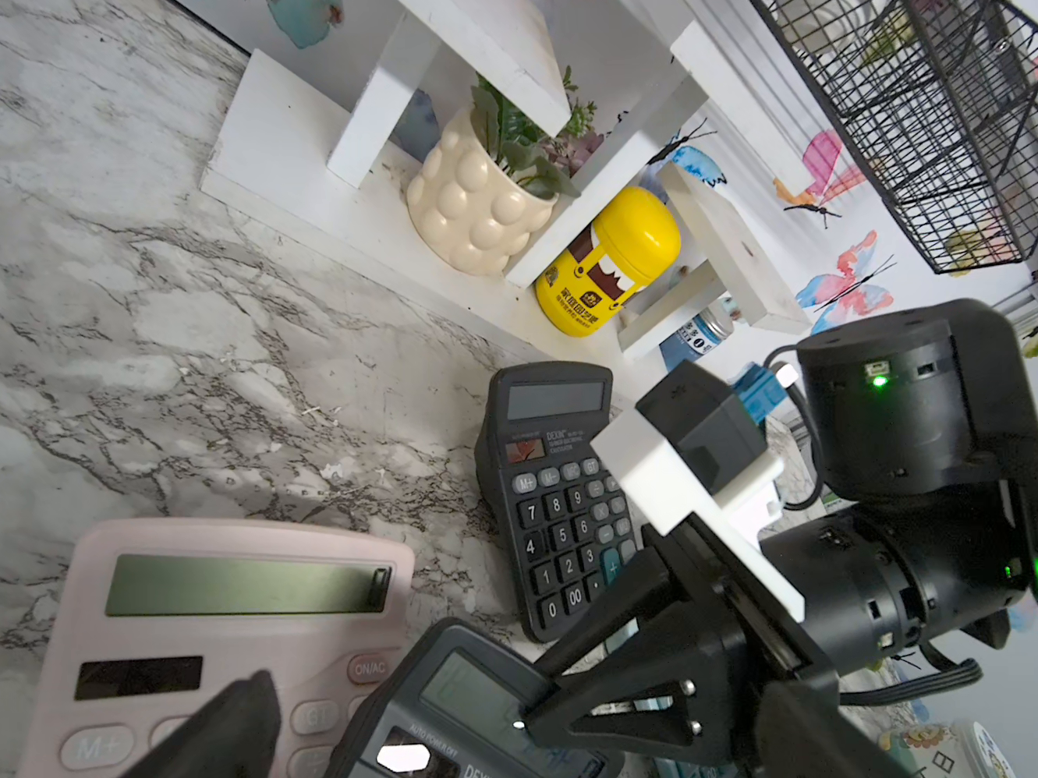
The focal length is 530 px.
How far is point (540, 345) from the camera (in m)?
0.445
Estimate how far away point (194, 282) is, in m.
0.275
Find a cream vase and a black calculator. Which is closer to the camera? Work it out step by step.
Cream vase: at (475, 217), depth ≈ 37.8 cm
Black calculator: at (553, 496), depth ≈ 31.1 cm
Comparison: 31.1 < 37.8
Answer: black calculator
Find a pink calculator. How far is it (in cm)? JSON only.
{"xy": [194, 603], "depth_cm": 18.0}
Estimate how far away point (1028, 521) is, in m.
0.170
